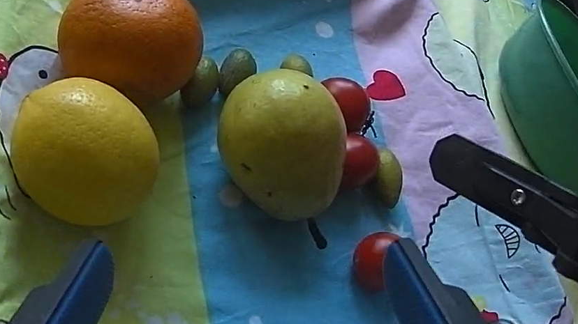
**Question:** What width must the gripper clear to close on the green pear seen at <282, 132>?
**Answer:** 5.2 cm

**Question:** How far does the camera sit from the yellow citrus fruit seen at <84, 153>?
**Answer:** 13.0 cm

**Question:** Which one is farther, camera-wise: the green bowl or the green pear seen at <282, 132>?
**Answer:** the green bowl

**Question:** Not the pixel distance, the real one: how far is the green pear seen at <282, 132> from the green bowl seen at <573, 113>?
**Answer:** 22.7 cm

